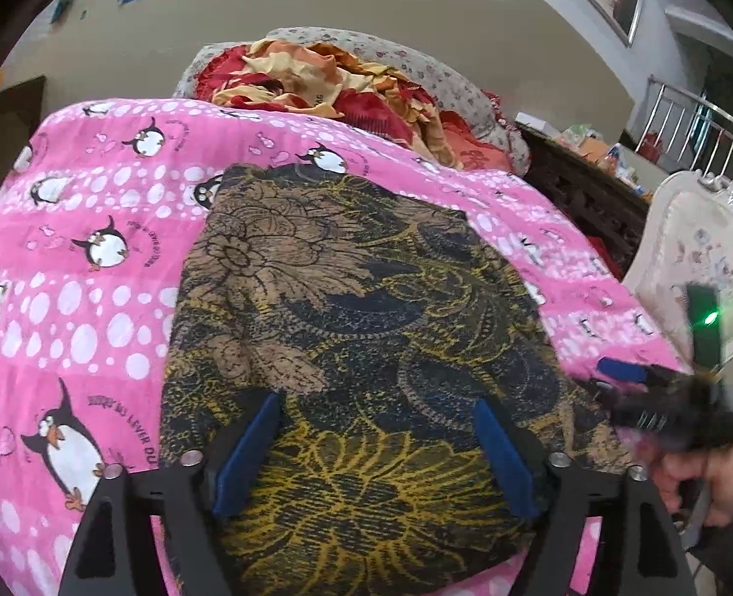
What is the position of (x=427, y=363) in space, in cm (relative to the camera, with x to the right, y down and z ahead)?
(2.7, 2.9, 13.0)

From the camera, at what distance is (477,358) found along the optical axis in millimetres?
136

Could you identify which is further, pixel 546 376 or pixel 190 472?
pixel 546 376

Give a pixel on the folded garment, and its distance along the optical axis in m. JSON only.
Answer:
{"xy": [357, 342], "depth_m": 0.131}

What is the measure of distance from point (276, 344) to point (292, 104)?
0.508 m

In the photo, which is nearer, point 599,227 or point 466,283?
point 466,283

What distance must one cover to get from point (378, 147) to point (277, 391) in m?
0.398

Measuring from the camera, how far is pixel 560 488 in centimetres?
5.5

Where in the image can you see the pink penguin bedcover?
[97, 292]

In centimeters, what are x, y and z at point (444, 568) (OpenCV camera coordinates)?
(2.3, 8.4, 6.4)

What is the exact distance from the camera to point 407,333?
14.0 cm

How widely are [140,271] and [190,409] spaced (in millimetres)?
114

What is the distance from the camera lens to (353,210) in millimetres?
217

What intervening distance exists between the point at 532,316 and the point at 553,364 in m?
0.042

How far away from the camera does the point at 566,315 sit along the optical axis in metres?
0.291

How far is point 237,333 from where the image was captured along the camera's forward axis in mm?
120

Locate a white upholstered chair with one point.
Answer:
(703, 251)

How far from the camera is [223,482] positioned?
2.36 inches

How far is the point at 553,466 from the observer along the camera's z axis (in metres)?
0.064
